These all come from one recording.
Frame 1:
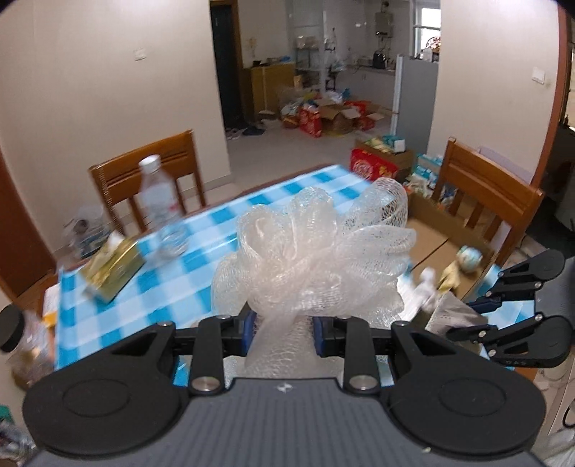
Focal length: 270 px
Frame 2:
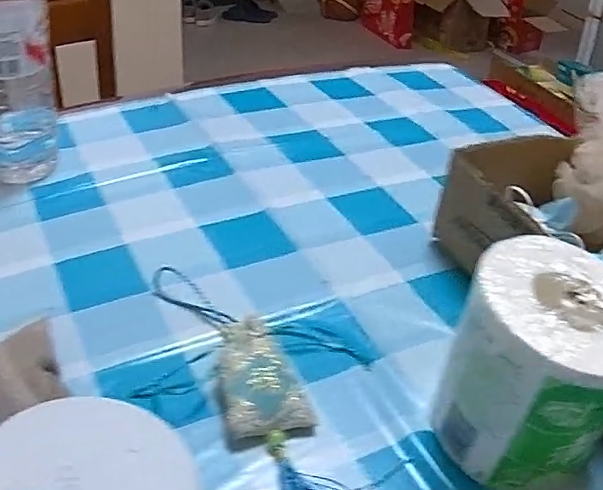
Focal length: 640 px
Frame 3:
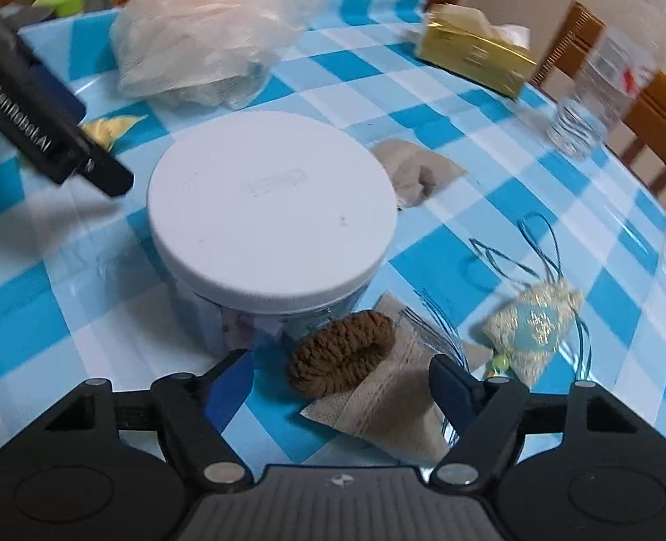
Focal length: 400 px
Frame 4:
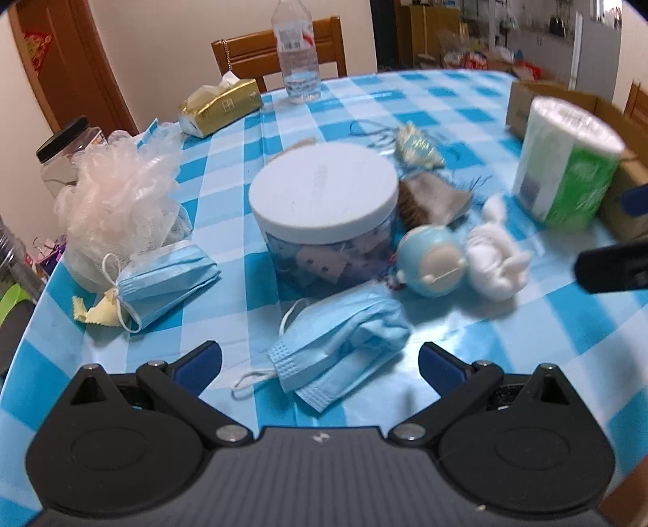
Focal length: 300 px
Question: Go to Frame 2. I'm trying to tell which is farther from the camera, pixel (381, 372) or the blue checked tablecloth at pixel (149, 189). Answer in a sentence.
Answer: Ranking pixel (381, 372) and the blue checked tablecloth at pixel (149, 189) by depth, the farther comes out as the blue checked tablecloth at pixel (149, 189).

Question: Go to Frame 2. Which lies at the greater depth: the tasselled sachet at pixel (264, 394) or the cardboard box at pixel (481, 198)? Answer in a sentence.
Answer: Comparing the tasselled sachet at pixel (264, 394) with the cardboard box at pixel (481, 198), the object at greater depth is the cardboard box.

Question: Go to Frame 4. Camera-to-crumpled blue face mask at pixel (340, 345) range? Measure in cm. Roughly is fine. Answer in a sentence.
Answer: Relative to the camera, the crumpled blue face mask at pixel (340, 345) sits at a depth of 16 cm.

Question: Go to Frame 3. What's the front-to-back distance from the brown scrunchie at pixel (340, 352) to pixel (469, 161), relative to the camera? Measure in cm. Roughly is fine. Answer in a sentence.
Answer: Behind the brown scrunchie at pixel (340, 352), at a greater camera distance, sits pixel (469, 161), by 15 cm.

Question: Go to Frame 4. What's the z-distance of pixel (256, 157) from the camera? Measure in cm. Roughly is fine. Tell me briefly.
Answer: Measured from the camera, pixel (256, 157) is 36 cm away.

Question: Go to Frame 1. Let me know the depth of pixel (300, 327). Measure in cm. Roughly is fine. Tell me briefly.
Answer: Pixel (300, 327) has a depth from the camera of 12 cm.

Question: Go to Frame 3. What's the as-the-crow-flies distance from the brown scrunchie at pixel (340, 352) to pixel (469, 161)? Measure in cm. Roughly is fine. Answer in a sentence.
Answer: The estimated distance from pixel (469, 161) to the brown scrunchie at pixel (340, 352) is 22 cm.

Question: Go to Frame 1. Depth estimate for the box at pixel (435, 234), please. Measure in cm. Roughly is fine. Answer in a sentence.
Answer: The picture puts the box at pixel (435, 234) at a depth of 54 cm.

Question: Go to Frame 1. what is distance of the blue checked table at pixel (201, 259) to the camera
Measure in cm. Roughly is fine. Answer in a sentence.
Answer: The z-distance from the camera to the blue checked table at pixel (201, 259) is 54 cm.

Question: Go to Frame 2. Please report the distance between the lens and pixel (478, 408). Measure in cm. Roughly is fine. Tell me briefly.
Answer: The depth of pixel (478, 408) is 29 cm.

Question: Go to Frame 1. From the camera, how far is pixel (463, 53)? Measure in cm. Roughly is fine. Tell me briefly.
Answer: Pixel (463, 53) has a depth from the camera of 110 cm.

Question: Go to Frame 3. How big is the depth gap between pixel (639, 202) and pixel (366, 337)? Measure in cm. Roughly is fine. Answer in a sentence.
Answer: The offset in depth of pixel (639, 202) relative to pixel (366, 337) is 21 cm.

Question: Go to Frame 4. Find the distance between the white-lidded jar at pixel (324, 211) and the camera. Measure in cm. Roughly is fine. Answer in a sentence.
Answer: The depth at the white-lidded jar at pixel (324, 211) is 17 cm.

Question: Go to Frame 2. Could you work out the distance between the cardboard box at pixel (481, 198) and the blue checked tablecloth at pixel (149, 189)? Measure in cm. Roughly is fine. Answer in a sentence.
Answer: Between the cardboard box at pixel (481, 198) and the blue checked tablecloth at pixel (149, 189), the distance is 26 cm.

